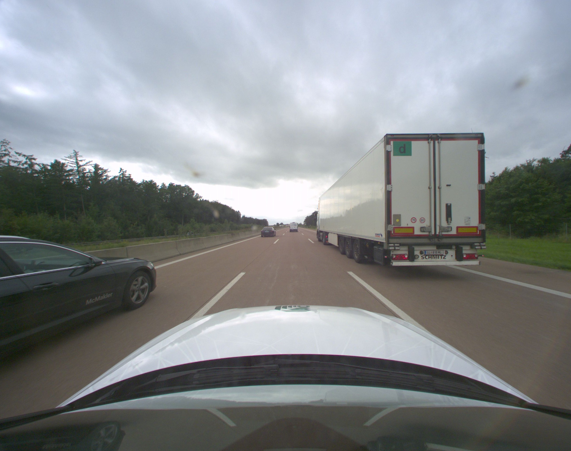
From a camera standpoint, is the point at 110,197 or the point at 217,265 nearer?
the point at 217,265

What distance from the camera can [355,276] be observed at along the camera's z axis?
6254 mm

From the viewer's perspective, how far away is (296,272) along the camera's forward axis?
6.92 metres

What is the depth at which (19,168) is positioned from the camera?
56405mm

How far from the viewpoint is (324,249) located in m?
13.5

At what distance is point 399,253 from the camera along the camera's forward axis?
501cm

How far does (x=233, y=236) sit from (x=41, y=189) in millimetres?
82183

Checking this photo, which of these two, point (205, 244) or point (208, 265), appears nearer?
point (208, 265)

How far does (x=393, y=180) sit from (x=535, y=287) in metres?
4.09

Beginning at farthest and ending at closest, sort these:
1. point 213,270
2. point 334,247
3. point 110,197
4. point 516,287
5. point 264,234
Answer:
point 110,197
point 264,234
point 334,247
point 213,270
point 516,287

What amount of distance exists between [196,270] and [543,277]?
10504mm

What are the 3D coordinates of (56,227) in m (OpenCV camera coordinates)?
(-41.74, 0.58, 38.22)

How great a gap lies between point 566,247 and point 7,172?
9278cm

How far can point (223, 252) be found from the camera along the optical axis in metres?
12.8

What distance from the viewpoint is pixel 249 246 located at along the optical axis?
1669 centimetres

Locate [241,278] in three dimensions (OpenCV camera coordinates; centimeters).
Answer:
(-142, 159, 630)

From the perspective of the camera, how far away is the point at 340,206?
10952 mm

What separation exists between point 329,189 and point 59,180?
92884mm

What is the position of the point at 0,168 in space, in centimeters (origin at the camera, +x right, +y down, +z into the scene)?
(-7943, -1511, 5867)

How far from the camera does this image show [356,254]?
29.1ft

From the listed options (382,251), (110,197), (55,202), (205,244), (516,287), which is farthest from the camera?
(110,197)

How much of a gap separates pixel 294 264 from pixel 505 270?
6.89 m

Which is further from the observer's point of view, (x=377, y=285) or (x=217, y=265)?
(x=217, y=265)
